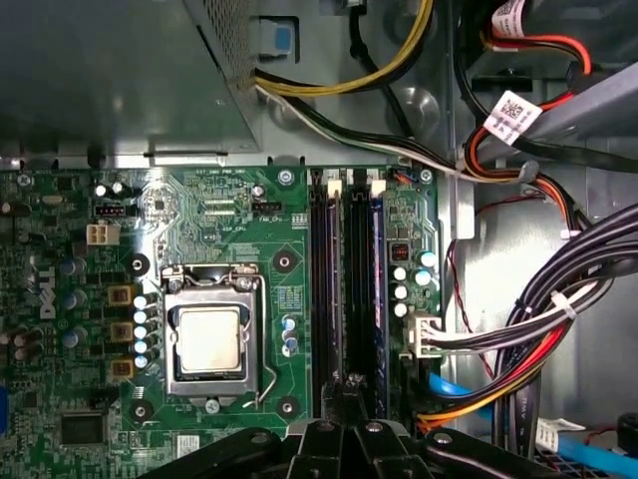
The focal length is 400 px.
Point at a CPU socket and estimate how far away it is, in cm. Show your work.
Pixel: (211, 316)
Edges: (211, 264), (215, 395)
Size in pixels = √((215 − 211)² + (395 − 264)²) = 131 px
Physical size ≈ 6.6 cm
Depth = focal length × physical size / size in pixels = 400 × 6.6 / 131 = 20.2 cm
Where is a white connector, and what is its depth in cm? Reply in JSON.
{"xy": [101, 235], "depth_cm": 19.0}
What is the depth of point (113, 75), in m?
0.113
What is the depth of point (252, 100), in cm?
18.1
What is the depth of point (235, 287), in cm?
20.1
